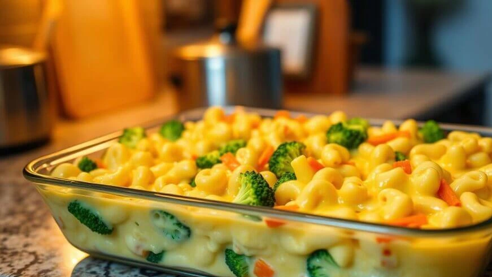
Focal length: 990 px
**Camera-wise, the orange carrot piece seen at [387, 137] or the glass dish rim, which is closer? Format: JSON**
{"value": "glass dish rim"}

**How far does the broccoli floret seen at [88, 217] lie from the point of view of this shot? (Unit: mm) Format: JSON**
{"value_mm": 729}

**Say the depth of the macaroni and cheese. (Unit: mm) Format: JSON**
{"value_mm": 716}

